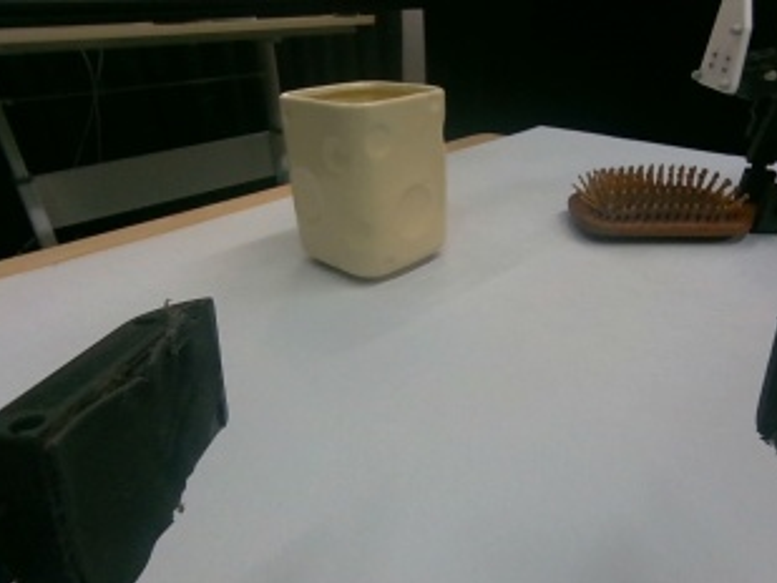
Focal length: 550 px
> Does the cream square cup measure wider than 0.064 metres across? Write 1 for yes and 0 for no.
1
